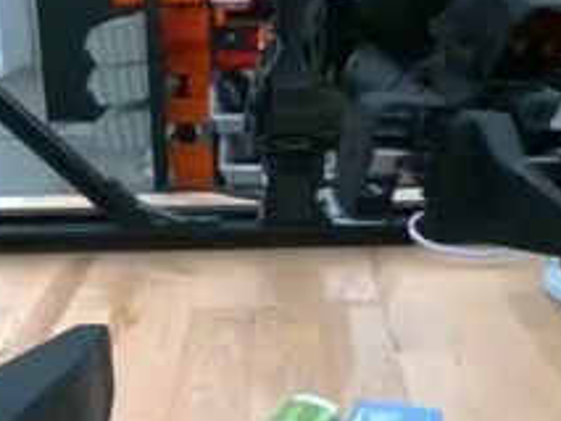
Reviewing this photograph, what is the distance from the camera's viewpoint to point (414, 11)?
43.7 cm

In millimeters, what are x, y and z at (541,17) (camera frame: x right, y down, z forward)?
(116, -86, 377)

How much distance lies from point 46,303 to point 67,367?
559 millimetres

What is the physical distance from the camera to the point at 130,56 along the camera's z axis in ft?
9.23

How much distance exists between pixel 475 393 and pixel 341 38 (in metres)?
0.22

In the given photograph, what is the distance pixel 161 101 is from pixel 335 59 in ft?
7.56

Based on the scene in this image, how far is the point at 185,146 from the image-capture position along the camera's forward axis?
2776 millimetres

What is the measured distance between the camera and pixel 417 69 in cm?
42.0

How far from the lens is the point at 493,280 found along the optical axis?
2.138ft

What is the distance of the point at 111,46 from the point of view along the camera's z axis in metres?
2.82

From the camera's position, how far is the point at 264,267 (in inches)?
27.02

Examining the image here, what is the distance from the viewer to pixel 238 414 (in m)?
0.47

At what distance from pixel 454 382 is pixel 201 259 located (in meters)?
0.27

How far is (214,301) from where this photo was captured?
0.62 m

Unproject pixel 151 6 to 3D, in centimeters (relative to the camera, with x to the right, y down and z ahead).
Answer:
(-40.4, -64.1, 266.7)

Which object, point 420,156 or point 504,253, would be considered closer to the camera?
point 420,156

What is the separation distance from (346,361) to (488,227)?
7.94 inches

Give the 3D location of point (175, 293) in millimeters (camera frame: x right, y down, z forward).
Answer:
(-79, 63, 642)

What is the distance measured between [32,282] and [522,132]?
1.364 feet
